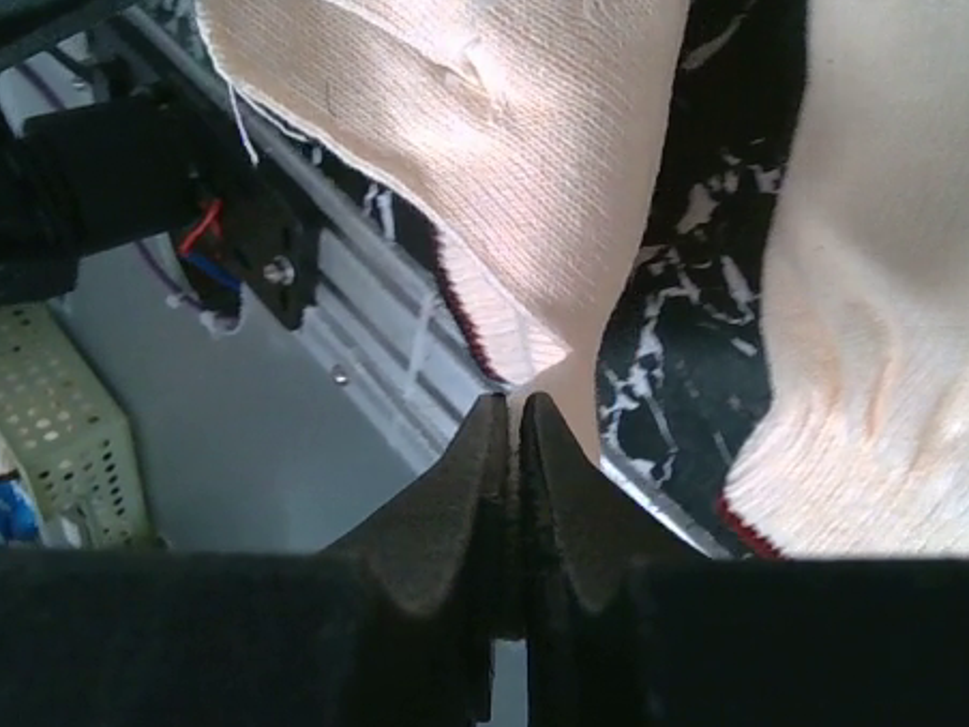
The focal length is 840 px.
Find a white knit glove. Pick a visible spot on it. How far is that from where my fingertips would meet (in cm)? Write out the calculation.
Where the fingertips would meet: pixel (519, 411), depth ≈ 14.9 cm
White knit glove: pixel (481, 65), depth ≈ 15.0 cm
Forward = object depth − fingertip depth = 15.0 − 14.9 = 0.1 cm
Right of the fingertips ≈ -0.7 cm
Down from the fingertips ≈ -6.1 cm
Total distance = √(forward² + right² + down²) = √(0.1² + (-0.7)² + (-6.1)²) = 6.1 cm
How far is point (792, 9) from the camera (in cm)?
16.9
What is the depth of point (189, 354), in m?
0.51
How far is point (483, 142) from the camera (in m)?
0.16
